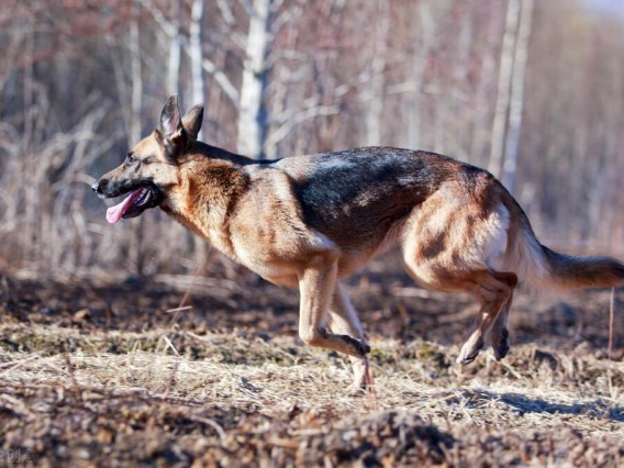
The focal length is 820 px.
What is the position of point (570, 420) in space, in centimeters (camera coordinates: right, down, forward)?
(157, 113, 497)

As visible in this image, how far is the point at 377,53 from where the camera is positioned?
12440mm

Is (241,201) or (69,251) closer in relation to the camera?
(241,201)

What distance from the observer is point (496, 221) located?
5669 mm

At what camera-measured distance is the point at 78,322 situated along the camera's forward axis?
7.01 meters

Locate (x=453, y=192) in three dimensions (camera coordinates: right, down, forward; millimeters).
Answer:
(964, -281, 5604)

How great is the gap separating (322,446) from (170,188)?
270 cm

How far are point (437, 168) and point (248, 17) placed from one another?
8.48 meters

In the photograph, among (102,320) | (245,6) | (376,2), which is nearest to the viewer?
(102,320)

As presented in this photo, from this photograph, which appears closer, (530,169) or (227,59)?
(227,59)

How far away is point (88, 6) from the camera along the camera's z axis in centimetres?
1125

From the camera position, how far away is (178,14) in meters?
10.8

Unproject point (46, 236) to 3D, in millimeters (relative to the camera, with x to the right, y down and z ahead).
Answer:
(-3357, 35, 10457)

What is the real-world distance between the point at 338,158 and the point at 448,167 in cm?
77

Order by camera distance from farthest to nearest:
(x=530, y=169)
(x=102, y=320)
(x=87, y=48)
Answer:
1. (x=530, y=169)
2. (x=87, y=48)
3. (x=102, y=320)

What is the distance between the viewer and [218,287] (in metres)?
10.2

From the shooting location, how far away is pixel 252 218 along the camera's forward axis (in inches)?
215

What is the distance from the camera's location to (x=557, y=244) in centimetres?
1928

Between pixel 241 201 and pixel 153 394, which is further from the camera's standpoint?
pixel 241 201

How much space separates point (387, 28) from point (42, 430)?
11.2m

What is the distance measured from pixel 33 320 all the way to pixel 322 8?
6.34m

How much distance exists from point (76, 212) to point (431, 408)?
7148 mm

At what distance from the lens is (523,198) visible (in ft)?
74.2
